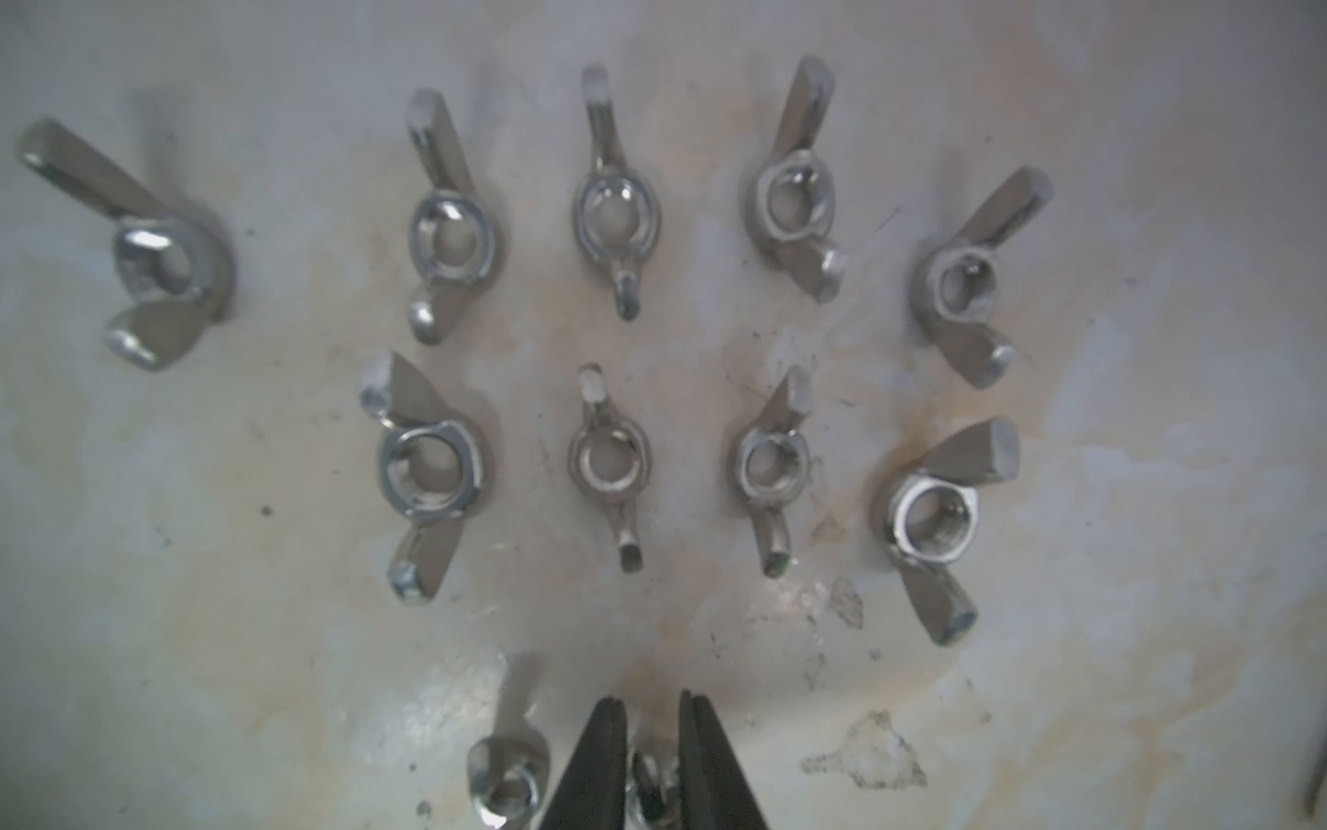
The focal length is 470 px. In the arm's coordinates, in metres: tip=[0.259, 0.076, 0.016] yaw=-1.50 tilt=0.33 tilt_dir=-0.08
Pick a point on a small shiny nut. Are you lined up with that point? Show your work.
Small shiny nut: pixel (933, 543)
Spot straight below the gripper: (678, 685)
Gap right in the picture ≈ 0.051 m
Gap up in the picture ≈ 0.030 m
Picture right, in the arm's axes = (cos(yaw), sin(yaw)) = (cos(-1.50), sin(-1.50)) = (0.071, -0.997)
Picture up, in the arm's axes = (-sin(yaw), cos(yaw)) = (0.997, 0.071)
Move = gap right * picture right + gap up * picture up = 0.051 * (0.071, -0.997) + 0.030 * (0.997, 0.071) = (0.034, -0.049) m
Target = tip + move = (0.259, 0.076) + (0.034, -0.049) = (0.293, 0.027) m
Length of the move = sqrt(0.034^2 + (-0.049)^2) = 0.060 m
Lined up (within 0.02 m)? 0.060 >= 0.02, so no
